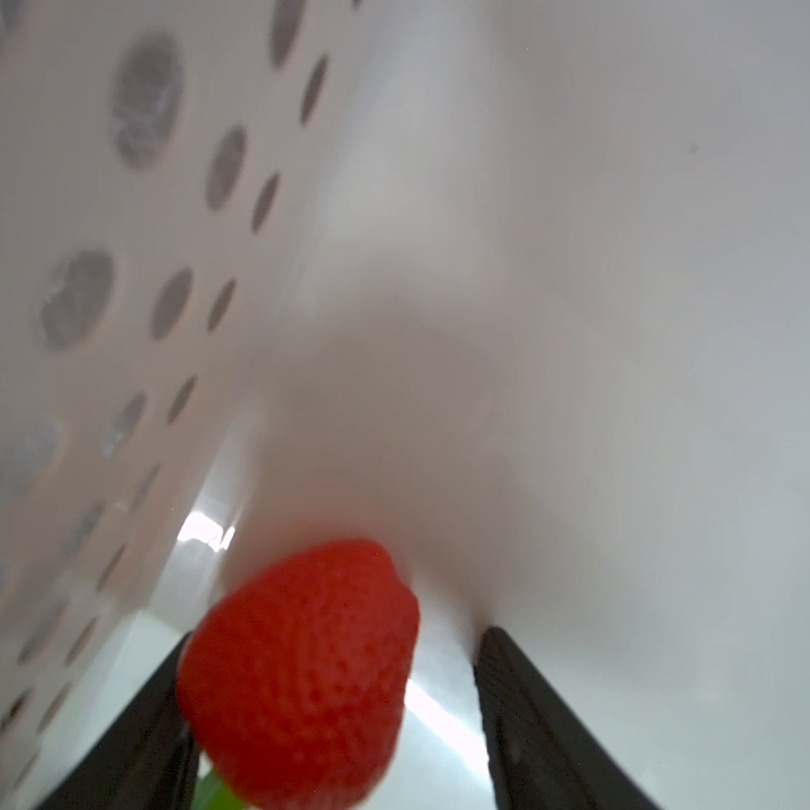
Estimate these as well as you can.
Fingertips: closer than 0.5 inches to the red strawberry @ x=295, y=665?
no
